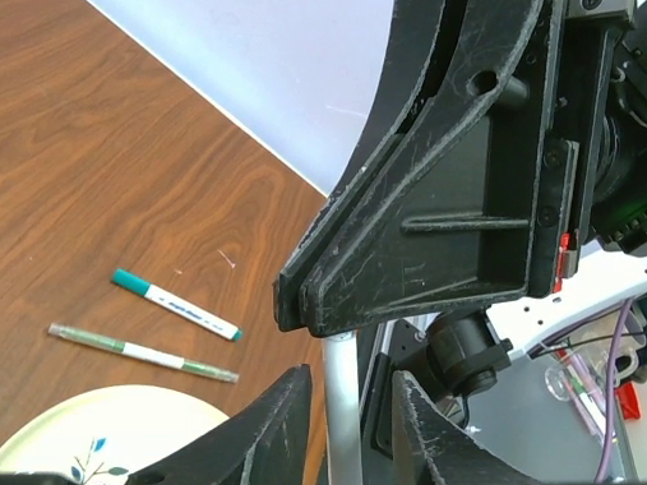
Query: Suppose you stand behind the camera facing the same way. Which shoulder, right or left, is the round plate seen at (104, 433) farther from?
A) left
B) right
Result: B
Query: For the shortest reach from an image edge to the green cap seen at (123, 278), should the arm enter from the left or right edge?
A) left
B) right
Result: A
